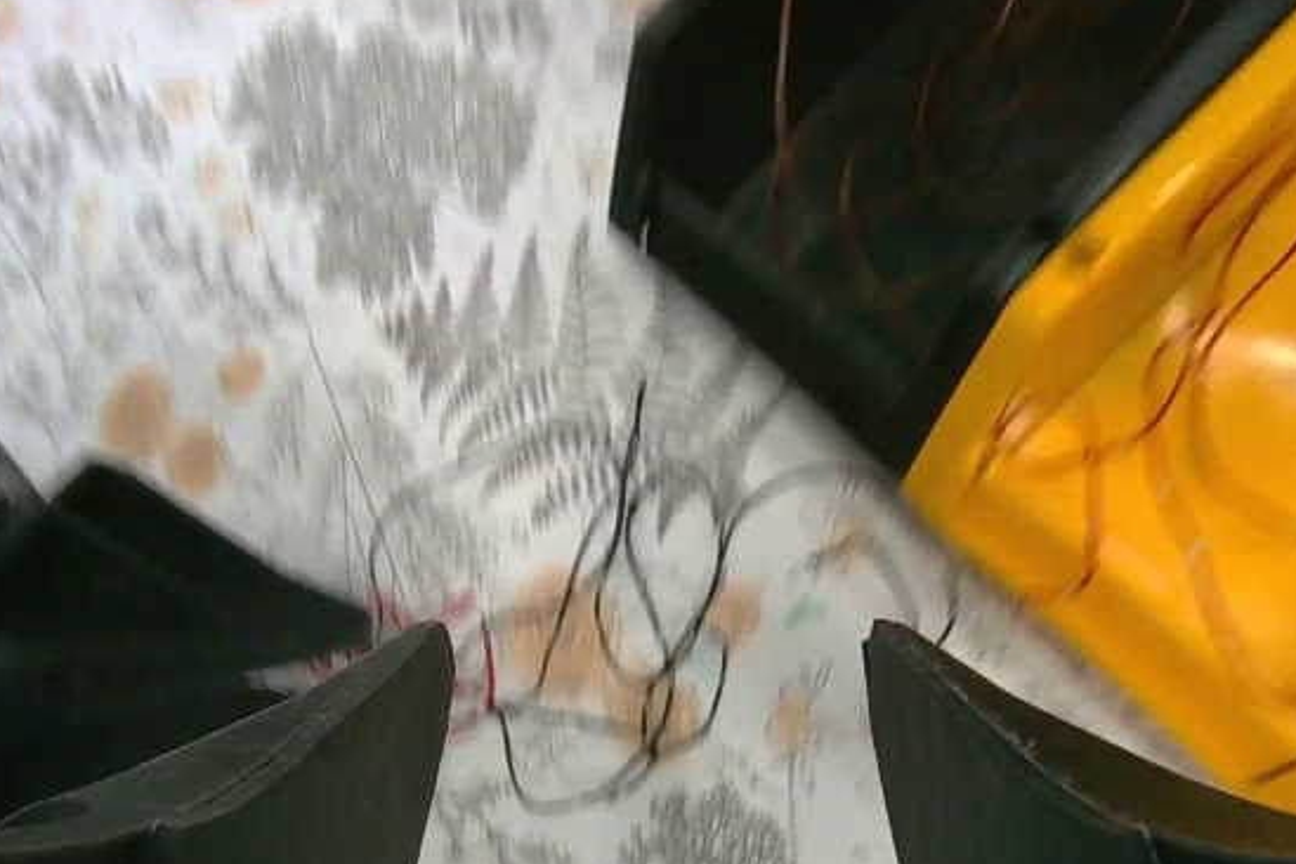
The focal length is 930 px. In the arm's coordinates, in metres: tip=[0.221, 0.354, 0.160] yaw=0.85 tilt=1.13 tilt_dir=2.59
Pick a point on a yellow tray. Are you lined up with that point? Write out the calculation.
Yellow tray: at (1228, 558)
Where the gripper would land if it went straight down: (819, 689)
Error right in the image ≈ 0.105 m
Error up in the image ≈ 0.027 m
Image right, in the arm's axes = (cos(yaw), sin(yaw)) = (cos(0.85), sin(0.85)) = (0.660, 0.751)
Image up, in the arm's axes = (-sin(yaw), cos(yaw)) = (-0.751, 0.660)
Move = error right × image right + error up × image up = 0.105 × (0.660, 0.751) + 0.027 × (-0.751, 0.660) = (0.049, 0.097) m
Goal = tip + move = (0.221, 0.354) + (0.049, 0.097) = (0.270, 0.451) m
Length of the move = √(0.049² + 0.097²) = 0.109 m
Lined up (within 0.02 m)? 0.109 ≥ 0.02, so no
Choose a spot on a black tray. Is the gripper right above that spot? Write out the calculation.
Black tray: at (695, 164)
Where the gripper would land if it went straight down: (819, 689)
Error right in the image ≈ -0.023 m
Error up in the image ≈ 0.150 m
Image right, in the arm's axes = (cos(yaw), sin(yaw)) = (cos(0.85), sin(0.85)) = (0.660, 0.751)
Image up, in the arm's axes = (-sin(yaw), cos(yaw)) = (-0.751, 0.660)
Move = error right × image right + error up × image up = -0.023 × (0.660, 0.751) + 0.150 × (-0.751, 0.660) = (-0.128, 0.082) m
Goal = tip + move = (0.221, 0.354) + (-0.128, 0.082) = (0.093, 0.436) m
Length of the move = √((-0.128)² + 0.082²) = 0.152 m
Lined up (within 0.02 m)? 0.152 ≥ 0.02, so no
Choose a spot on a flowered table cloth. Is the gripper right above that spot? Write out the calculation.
Flowered table cloth: at (265, 244)
Where the gripper would land if it went straight down: (819, 689)
Error right in the image ≈ -0.214 m
Error up in the image ≈ 0.178 m
Image right, in the arm's axes = (cos(yaw), sin(yaw)) = (cos(0.85), sin(0.85)) = (0.660, 0.751)
Image up, in the arm's axes = (-sin(yaw), cos(yaw)) = (-0.751, 0.660)
Move = error right × image right + error up × image up = -0.214 × (0.660, 0.751) + 0.178 × (-0.751, 0.660) = (-0.275, -0.043) m
Goal = tip + move = (0.221, 0.354) + (-0.275, -0.043) = (-0.054, 0.311) m
Length of the move = √((-0.275)² + (-0.043)²) = 0.278 m
Lined up (within 0.02 m)? 0.278 ≥ 0.02, so no
